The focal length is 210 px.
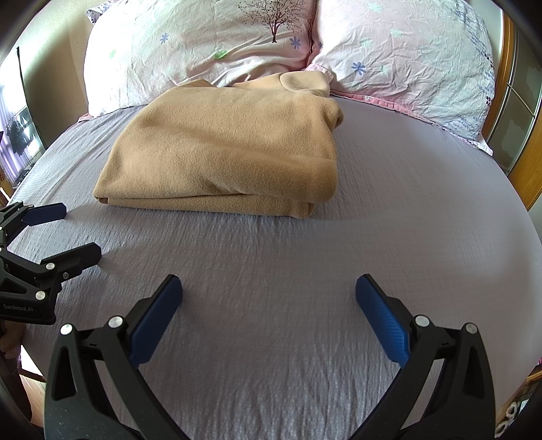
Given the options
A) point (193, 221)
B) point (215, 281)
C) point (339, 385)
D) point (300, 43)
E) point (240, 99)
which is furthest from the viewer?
point (300, 43)

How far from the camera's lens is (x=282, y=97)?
154 millimetres

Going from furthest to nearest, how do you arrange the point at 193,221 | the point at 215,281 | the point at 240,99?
the point at 240,99 > the point at 193,221 > the point at 215,281

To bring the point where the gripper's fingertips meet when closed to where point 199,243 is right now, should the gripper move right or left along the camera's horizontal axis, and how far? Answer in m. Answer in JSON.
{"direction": "left", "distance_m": 0.046}

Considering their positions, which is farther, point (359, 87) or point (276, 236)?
point (359, 87)

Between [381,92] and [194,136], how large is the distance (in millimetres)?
352

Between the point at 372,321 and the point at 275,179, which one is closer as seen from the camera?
the point at 372,321

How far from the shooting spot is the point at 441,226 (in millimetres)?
142

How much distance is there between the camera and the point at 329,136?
0.13m

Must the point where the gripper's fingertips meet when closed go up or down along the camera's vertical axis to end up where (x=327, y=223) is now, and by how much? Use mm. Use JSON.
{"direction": "up", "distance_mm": 35}

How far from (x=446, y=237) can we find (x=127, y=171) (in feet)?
0.91

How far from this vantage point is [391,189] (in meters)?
0.17

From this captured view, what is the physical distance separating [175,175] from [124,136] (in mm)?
89

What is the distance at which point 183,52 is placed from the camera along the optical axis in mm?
245

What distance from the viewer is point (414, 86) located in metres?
0.25

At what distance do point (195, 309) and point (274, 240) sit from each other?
0.210ft

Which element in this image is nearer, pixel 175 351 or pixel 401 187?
pixel 175 351

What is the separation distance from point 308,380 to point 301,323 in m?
0.03

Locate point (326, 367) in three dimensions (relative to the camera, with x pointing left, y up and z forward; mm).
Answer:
(-29, -74, 84)

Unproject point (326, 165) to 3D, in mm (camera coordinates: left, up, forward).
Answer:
(-33, 32, 114)

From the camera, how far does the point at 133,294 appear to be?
104 mm

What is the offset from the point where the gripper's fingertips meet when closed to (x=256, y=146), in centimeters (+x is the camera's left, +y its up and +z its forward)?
(1.0, 8.7, 0.5)

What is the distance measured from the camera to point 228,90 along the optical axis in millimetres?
181

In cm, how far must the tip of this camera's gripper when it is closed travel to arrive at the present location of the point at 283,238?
2.7

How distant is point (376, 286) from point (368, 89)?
364 mm

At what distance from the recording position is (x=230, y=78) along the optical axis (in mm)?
291

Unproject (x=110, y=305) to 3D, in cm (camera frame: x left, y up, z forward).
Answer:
(10.3, -5.4, 9.7)
